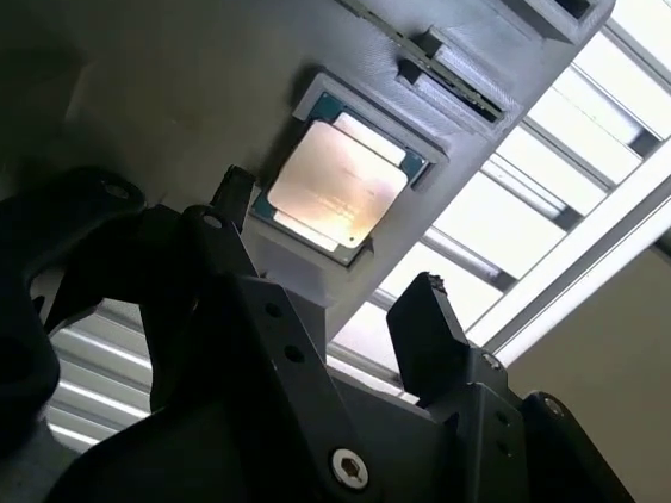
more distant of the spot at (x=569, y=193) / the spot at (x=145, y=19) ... spot at (x=569, y=193)
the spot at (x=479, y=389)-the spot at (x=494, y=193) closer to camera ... spot at (x=479, y=389)
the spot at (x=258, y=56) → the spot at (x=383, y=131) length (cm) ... 5.1
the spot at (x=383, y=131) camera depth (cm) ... 16.9
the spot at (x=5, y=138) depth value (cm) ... 17.3
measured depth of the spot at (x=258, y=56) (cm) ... 16.4
